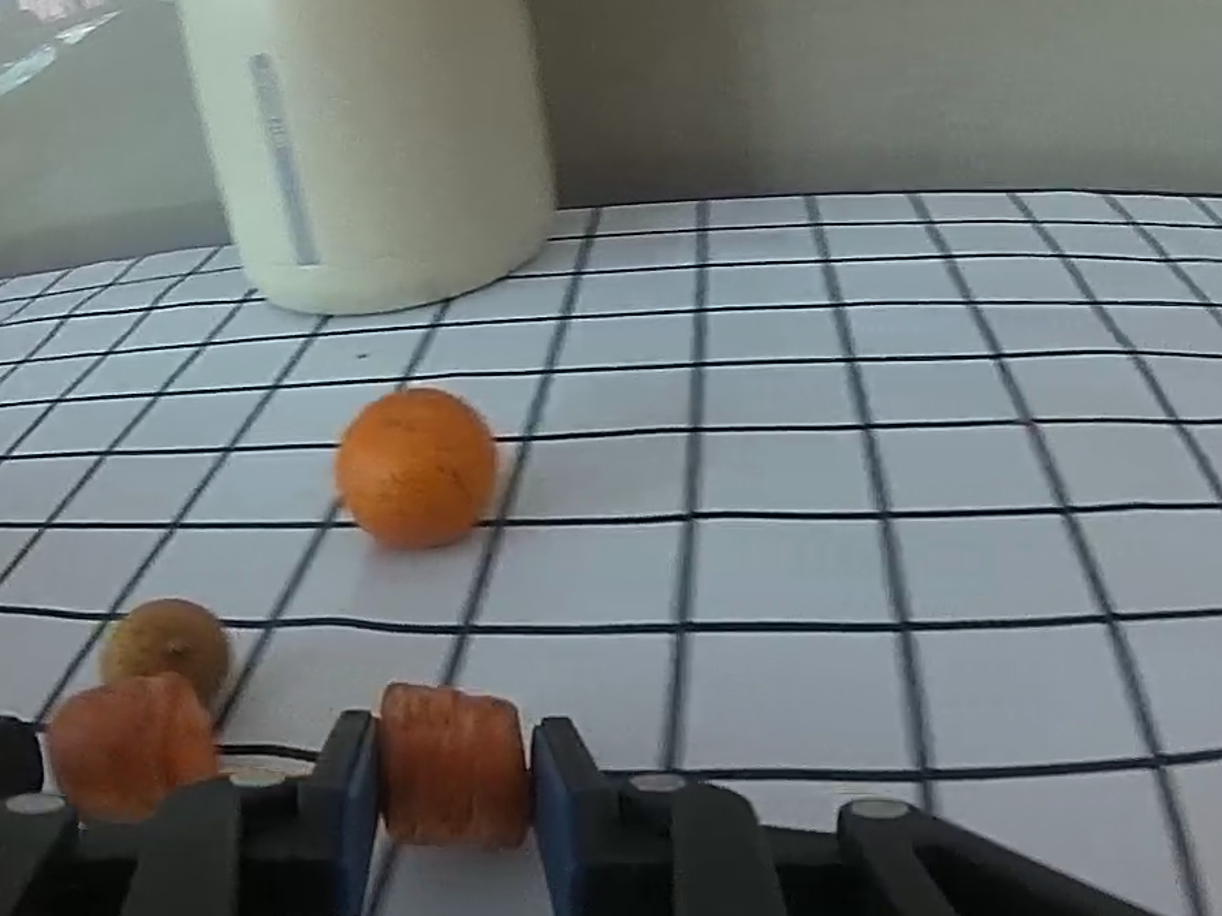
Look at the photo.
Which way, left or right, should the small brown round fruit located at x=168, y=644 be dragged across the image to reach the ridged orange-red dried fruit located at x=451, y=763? right
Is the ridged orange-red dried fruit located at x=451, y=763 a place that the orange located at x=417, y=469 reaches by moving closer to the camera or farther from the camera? closer
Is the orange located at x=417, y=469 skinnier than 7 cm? yes
